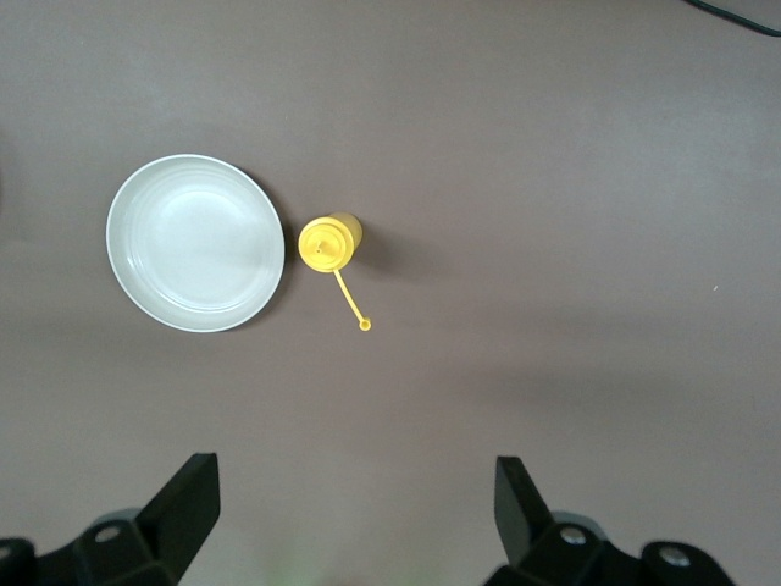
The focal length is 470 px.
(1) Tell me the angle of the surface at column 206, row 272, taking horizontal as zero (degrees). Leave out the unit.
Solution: 1
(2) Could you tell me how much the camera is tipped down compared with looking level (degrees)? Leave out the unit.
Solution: 77
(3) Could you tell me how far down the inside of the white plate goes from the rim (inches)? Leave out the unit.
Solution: 0.8
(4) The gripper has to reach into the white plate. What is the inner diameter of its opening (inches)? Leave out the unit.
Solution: 7.4
